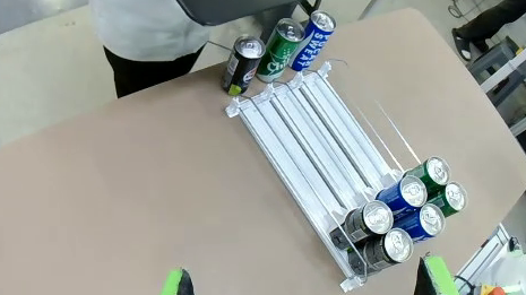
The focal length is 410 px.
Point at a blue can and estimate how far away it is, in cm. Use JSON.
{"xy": [404, 198], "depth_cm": 59.8}
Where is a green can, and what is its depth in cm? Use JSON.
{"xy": [451, 199], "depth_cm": 63.1}
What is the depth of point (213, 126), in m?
0.700
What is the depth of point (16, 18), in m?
1.588
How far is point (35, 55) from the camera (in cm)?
155.4
